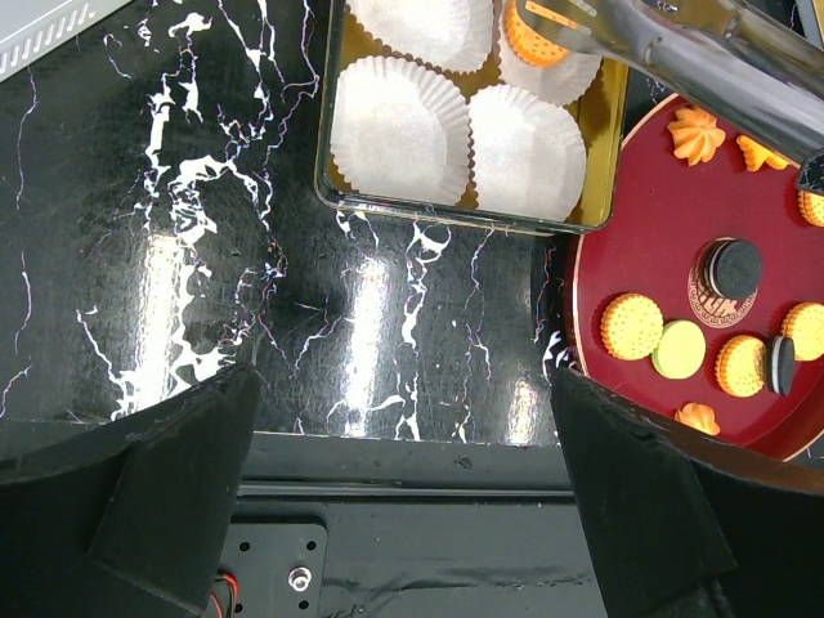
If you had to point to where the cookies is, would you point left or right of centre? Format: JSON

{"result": "right"}

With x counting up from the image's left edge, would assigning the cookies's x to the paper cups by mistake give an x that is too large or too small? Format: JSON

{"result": "too large"}

